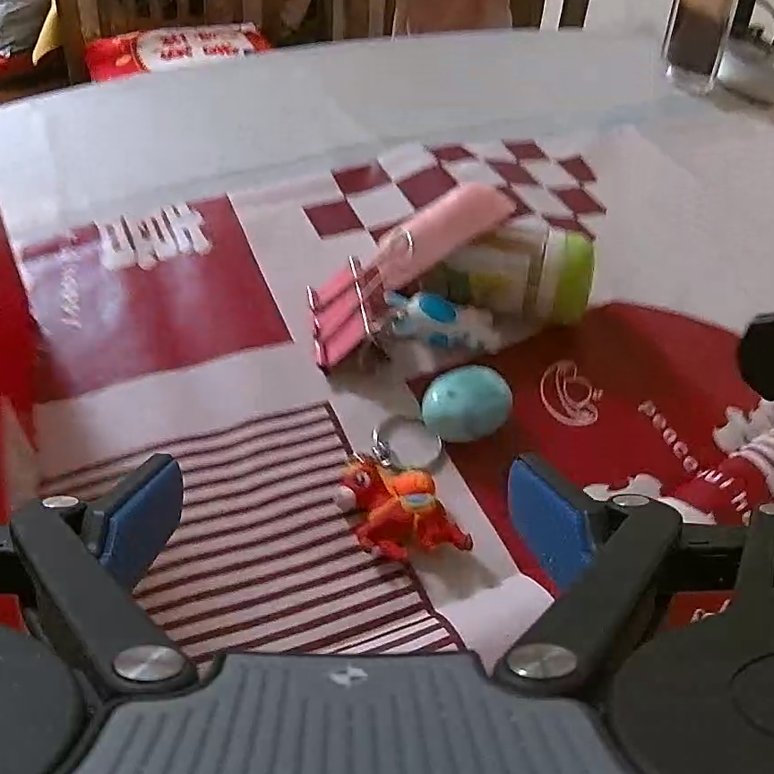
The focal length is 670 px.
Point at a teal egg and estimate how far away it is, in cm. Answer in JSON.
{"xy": [467, 403], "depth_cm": 26.7}
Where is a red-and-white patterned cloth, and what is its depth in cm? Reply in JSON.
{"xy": [176, 291], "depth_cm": 33.8}
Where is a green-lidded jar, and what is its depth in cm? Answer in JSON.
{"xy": [543, 273], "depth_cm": 29.7}
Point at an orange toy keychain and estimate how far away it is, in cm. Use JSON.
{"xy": [404, 506], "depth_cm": 23.7}
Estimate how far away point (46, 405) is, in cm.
28.0
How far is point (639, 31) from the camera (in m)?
0.704
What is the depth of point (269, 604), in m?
0.220
